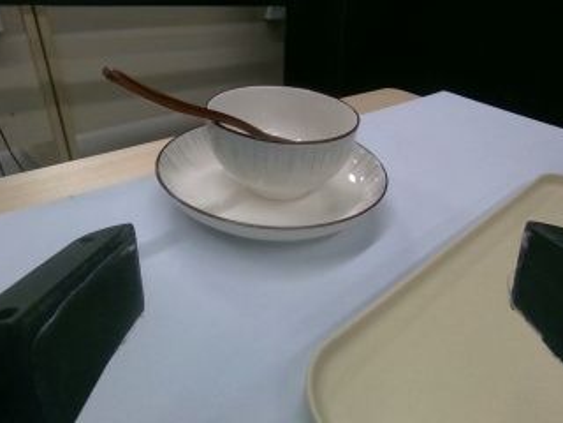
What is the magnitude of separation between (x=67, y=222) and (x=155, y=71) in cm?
138.0

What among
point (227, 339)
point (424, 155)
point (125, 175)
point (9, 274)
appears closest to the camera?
point (227, 339)

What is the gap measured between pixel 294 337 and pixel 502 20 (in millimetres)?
1303

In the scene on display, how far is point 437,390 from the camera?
0.601 ft

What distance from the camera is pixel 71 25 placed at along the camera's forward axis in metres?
1.204

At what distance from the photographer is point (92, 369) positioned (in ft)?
0.222

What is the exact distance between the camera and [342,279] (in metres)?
0.248

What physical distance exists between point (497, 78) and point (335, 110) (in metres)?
1.137

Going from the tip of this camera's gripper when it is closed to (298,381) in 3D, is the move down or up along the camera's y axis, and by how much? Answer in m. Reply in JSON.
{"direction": "down", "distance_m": 0.076}

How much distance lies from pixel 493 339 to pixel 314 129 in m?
0.205

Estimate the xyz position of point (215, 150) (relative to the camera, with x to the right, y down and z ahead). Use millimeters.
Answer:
(-47, -43, 274)

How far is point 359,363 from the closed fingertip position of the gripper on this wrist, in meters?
0.108

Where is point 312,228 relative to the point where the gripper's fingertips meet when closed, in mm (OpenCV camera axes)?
(7, 3, 125)

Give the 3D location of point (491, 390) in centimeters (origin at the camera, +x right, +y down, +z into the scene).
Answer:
(10.4, 8.9, 18.6)

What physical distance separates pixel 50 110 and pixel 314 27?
95.3 centimetres

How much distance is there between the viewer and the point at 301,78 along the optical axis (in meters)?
1.506

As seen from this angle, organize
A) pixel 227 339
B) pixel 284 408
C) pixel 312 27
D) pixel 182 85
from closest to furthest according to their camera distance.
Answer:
1. pixel 284 408
2. pixel 227 339
3. pixel 312 27
4. pixel 182 85

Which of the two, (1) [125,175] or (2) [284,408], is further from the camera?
(1) [125,175]

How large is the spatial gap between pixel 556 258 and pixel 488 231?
24.8 cm

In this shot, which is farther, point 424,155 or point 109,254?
point 424,155

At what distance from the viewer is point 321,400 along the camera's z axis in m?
0.172

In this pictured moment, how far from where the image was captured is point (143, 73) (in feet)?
4.766

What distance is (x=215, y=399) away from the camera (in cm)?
17.6

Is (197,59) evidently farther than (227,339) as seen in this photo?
Yes

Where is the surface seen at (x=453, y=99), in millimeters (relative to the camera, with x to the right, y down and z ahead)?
(281, -183, 619)

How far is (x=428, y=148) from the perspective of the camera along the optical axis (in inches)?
17.29

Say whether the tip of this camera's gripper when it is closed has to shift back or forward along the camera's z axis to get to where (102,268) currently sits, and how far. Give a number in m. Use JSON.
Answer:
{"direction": "back", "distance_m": 0.041}
